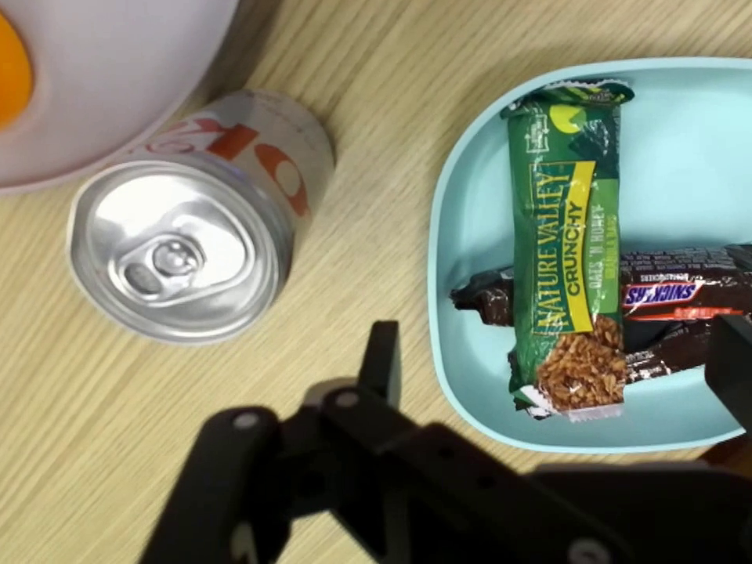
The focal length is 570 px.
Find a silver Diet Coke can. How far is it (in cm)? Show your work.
Position in the image: (189, 218)
Opposite edges: (154, 137), (267, 306)
Apparent span = sqrt((267 - 154)^2 + (306 - 137)^2) = 203 px
Actual span ≈ 5.3 cm
Depth = focal length * actual span / apparent span = 570 * 5.3 / 203 = 14.9 cm
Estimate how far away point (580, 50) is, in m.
0.230
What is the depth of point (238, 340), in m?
0.287
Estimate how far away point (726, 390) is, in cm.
15.0
